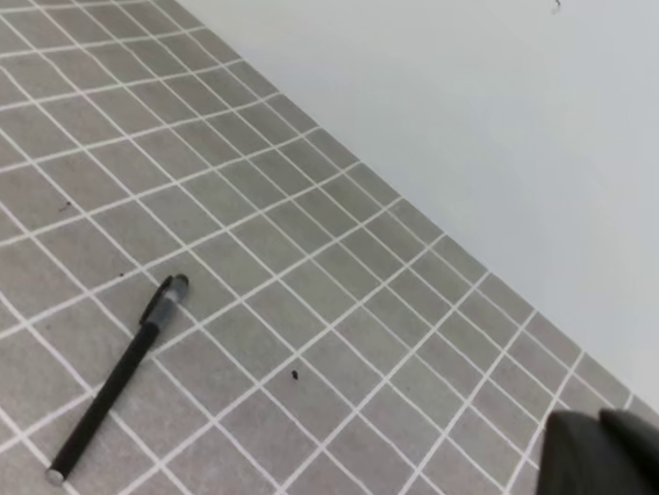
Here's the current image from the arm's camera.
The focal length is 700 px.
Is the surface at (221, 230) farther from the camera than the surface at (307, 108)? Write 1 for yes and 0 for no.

0

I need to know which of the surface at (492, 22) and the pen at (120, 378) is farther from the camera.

surface at (492, 22)

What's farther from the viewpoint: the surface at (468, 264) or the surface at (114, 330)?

surface at (468, 264)

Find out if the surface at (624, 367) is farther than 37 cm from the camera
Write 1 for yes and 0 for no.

1

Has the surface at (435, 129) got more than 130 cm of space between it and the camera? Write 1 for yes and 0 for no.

0

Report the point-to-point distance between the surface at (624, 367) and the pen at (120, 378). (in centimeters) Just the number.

40

